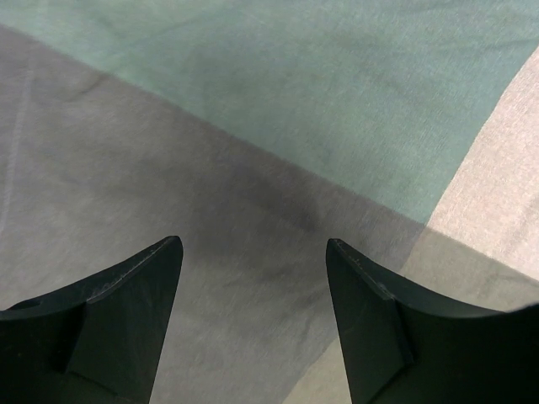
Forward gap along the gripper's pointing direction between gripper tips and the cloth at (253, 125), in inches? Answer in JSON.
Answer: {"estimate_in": 1.6}
